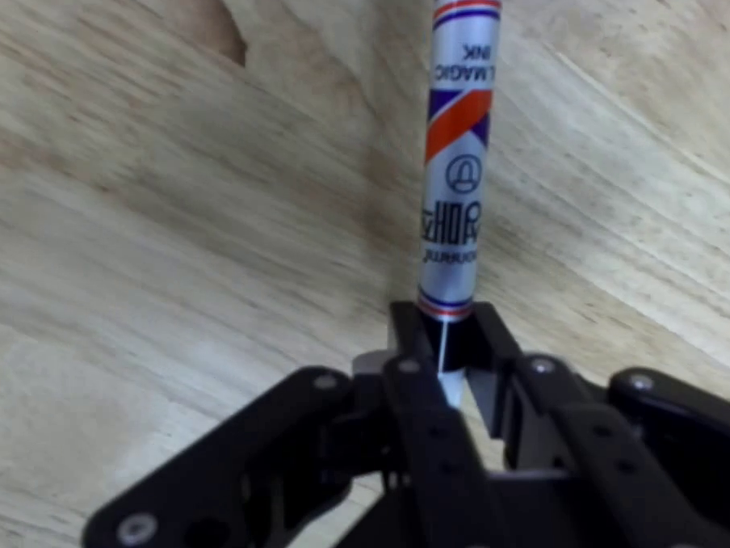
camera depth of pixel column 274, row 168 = 0.172m
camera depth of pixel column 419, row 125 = 0.174m
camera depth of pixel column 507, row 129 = 0.178m
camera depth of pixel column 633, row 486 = 0.086m
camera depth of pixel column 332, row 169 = 0.174m
